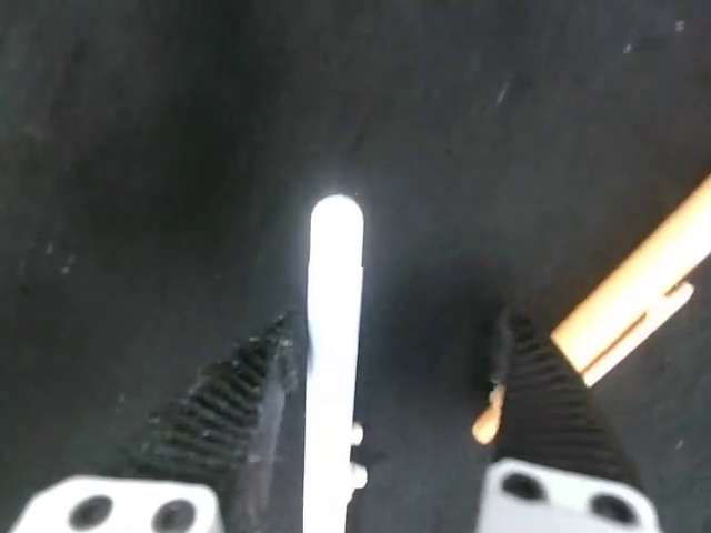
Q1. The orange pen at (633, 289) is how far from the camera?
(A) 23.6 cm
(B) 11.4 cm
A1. (B) 11.4 cm

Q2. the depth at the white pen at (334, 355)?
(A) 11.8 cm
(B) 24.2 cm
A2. (A) 11.8 cm

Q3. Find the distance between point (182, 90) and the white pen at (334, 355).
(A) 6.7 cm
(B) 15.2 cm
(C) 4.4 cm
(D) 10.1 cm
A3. (A) 6.7 cm

